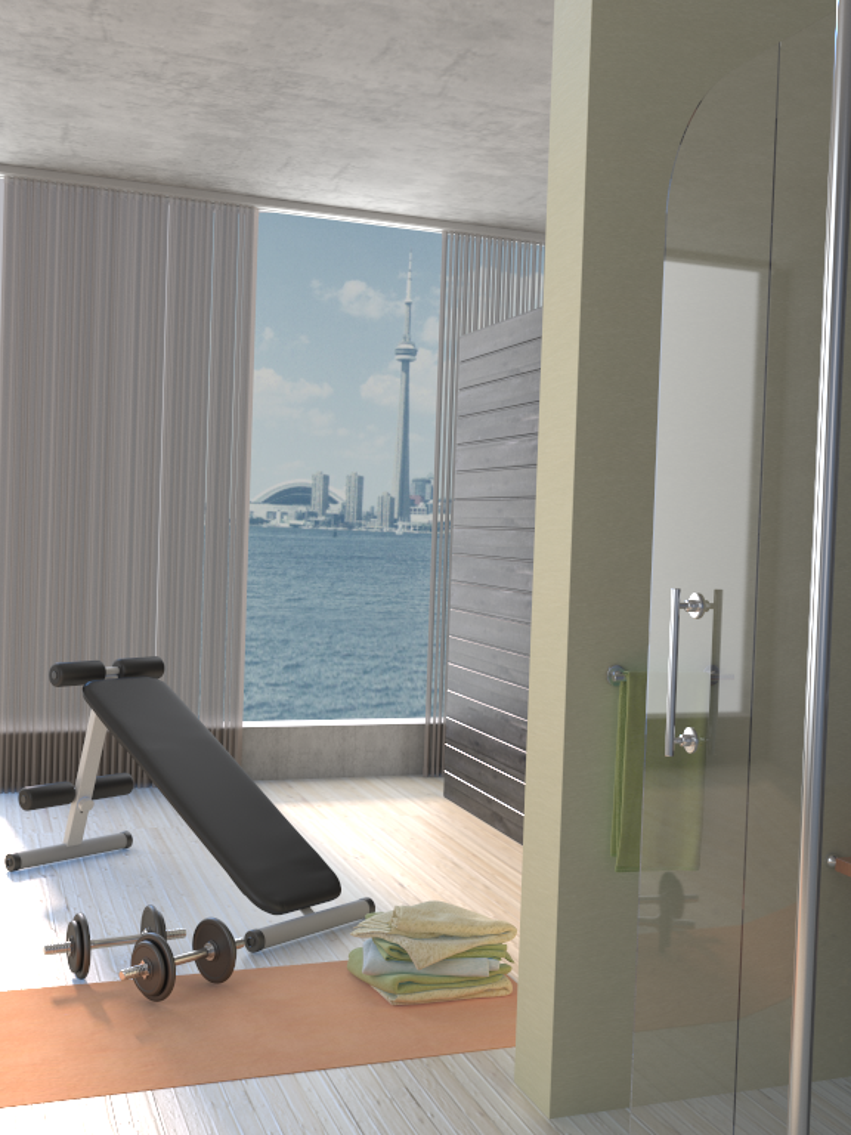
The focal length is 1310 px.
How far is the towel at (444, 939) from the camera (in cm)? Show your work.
Endpoints: (357, 937), (512, 925)
True span ≈ 43.7 cm
Span in the image = √((512 - 357)² + (937 - 925)²) = 155 px
Depth = focal length × true span / span in the image = 1310 × 43.7 / 155 = 369.3 cm
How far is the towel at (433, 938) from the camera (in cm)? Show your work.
Endpoints: (352, 934), (516, 928)
True span ≈ 45.5 cm
Span in the image = √((516 - 352)² + (934 - 928)²) = 164 px
Depth = focal length × true span / span in the image = 1310 × 45.5 / 164 = 363.4 cm
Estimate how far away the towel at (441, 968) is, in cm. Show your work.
Endpoints: (362, 953), (489, 974)
True span ≈ 35.9 cm
Span in the image = √((489 - 362)² + (974 - 953)²) = 129 px
Depth = focal length × true span / span in the image = 1310 × 35.9 / 129 = 364.6 cm
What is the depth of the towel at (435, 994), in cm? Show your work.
Endpoints: (380, 996), (514, 986)
True span ≈ 37.0 cm
Span in the image = √((514 - 380)² + (996 - 986)²) = 134 px
Depth = focal length × true span / span in the image = 1310 × 37.0 / 134 = 361.7 cm
